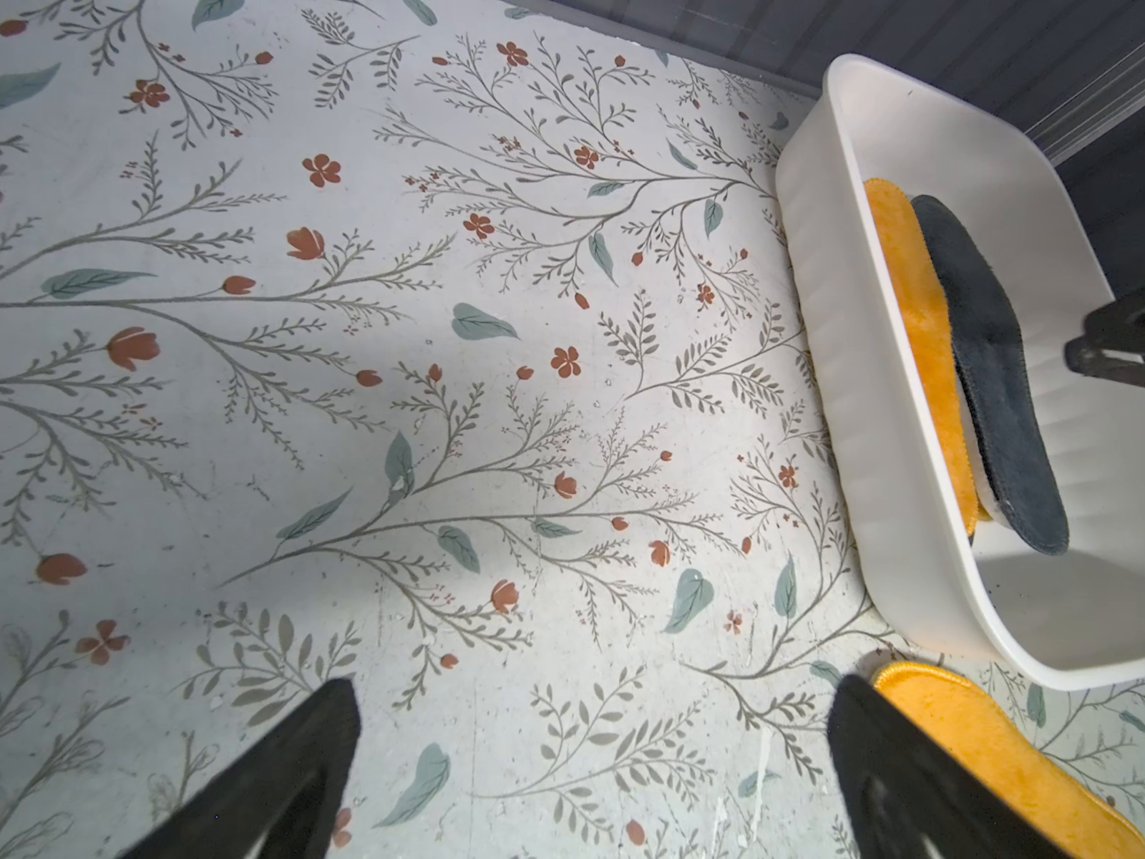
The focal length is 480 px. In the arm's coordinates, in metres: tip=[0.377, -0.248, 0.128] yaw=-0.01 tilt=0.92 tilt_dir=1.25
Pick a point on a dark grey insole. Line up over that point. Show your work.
Dark grey insole: pixel (990, 359)
Spot straight below the gripper: (487, 670)
Error right in the image ≈ 0.323 m
Error up in the image ≈ 0.179 m
Image right, in the arm's axes = (cos(yaw), sin(yaw)) = (cos(-0.01), sin(-0.01)) = (1.000, -0.010)
Image up, in the arm's axes = (-sin(yaw), cos(yaw)) = (0.010, 1.000)
Move = error right × image right + error up × image up = 0.323 × (1.000, -0.010) + 0.179 × (0.010, 1.000) = (0.325, 0.176) m
New position = tip + move = (0.377, -0.248) + (0.325, 0.176) = (0.702, -0.072) m
Length of the move = √(0.325² + 0.176²) = 0.370 m
Lined up before moving (within 0.02 m)? 0.370 ≥ 0.02, so no
